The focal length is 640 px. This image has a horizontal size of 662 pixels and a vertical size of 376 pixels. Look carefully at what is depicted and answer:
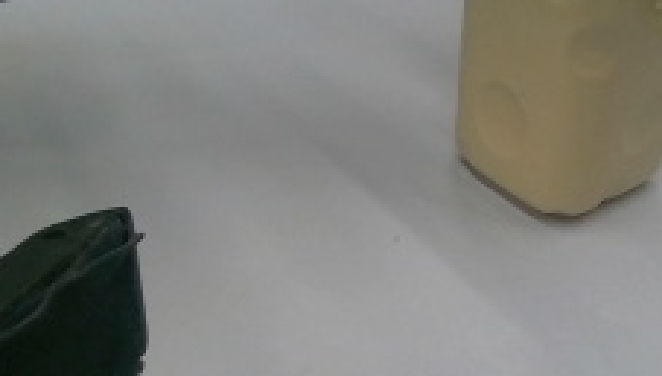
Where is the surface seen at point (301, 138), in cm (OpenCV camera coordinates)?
(-1.5, -2.7, 34.5)

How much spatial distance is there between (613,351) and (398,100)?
201 mm

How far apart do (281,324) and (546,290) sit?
10.4 cm

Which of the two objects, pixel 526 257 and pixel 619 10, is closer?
pixel 619 10

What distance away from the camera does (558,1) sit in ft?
0.724

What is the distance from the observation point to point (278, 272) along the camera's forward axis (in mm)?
261

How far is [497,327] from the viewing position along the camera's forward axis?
230mm

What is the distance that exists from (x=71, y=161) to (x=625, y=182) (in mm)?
270

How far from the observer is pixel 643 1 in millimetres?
215

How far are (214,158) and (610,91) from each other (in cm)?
19.5

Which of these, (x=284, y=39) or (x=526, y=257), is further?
(x=284, y=39)

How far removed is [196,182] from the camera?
1.036 ft

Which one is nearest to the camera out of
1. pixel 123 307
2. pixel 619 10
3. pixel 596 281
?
pixel 123 307

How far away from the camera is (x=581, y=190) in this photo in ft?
0.859

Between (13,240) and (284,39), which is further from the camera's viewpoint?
(284,39)

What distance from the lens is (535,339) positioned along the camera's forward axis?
0.224 metres

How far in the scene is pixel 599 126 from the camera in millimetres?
242

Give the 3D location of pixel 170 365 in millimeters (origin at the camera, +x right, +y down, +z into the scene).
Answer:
(-55, 62, 227)

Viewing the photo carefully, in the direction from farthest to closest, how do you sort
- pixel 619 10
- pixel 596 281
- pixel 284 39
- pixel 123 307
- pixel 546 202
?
pixel 284 39 > pixel 546 202 > pixel 596 281 > pixel 619 10 > pixel 123 307

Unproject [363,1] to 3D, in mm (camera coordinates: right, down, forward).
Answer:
(27, -149, 507)

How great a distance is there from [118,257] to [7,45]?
1.415ft

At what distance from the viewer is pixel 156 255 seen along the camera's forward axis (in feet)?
0.900

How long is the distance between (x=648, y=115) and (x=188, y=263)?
0.663ft
